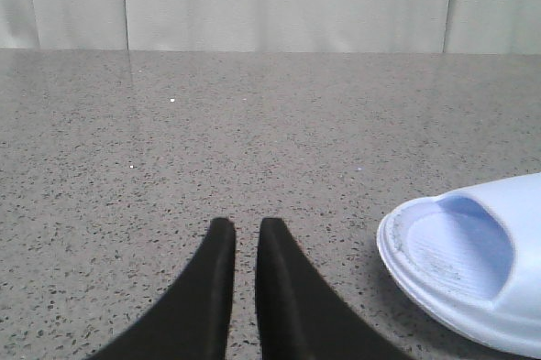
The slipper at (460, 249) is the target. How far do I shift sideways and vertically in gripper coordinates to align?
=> You'd move 0.103 meters to the right and 0.062 meters down.
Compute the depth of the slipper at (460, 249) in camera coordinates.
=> Depth: 0.218 meters.
